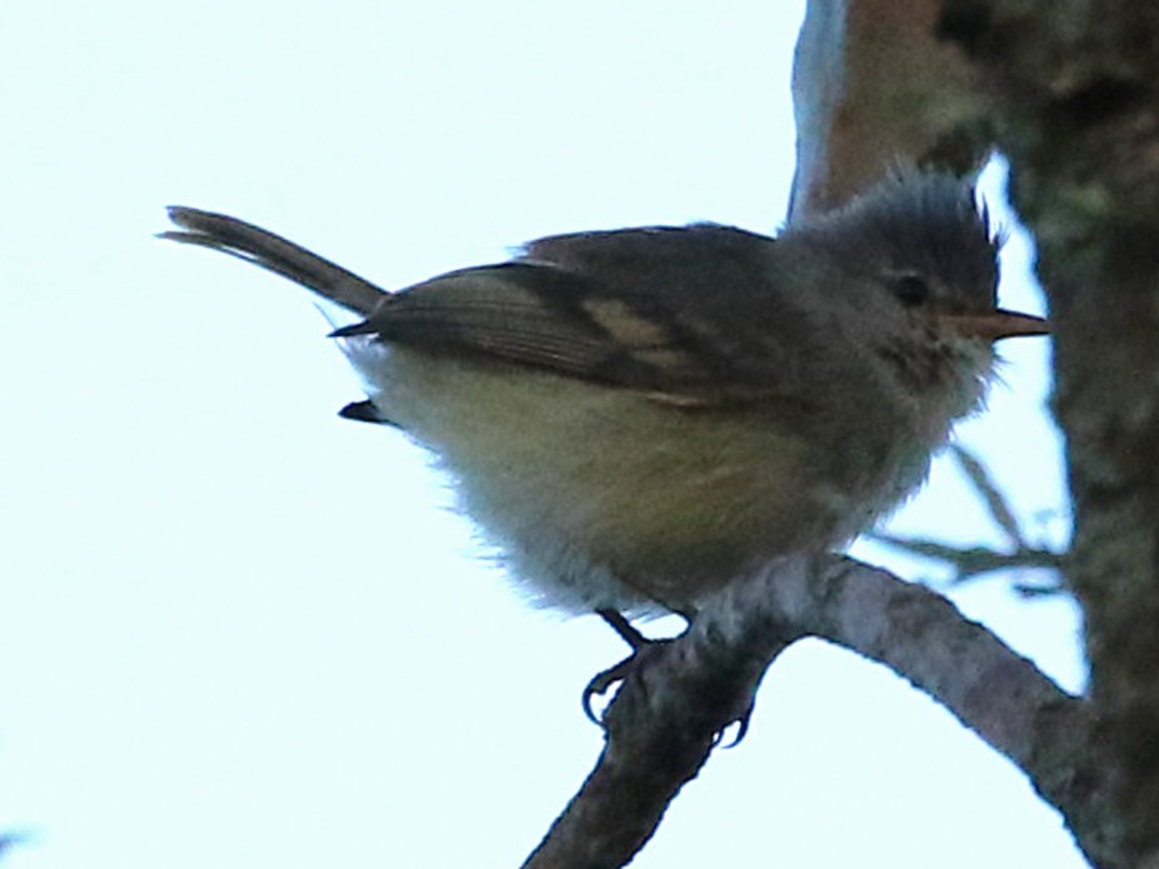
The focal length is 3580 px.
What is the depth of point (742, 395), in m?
0.405
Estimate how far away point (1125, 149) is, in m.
0.224
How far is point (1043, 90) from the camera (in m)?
0.226
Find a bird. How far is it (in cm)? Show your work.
Position in the image: (677, 385)
Edge pixels: (346, 409), (1042, 331)
Size in pixels = sqrt((1042 - 346)**2 + (409 - 331)**2) = 700 px
True size ~ 8.1 cm
Depth = focal length * true size / size in pixels = 3580 * 8.1 / 700 = 41.4 cm
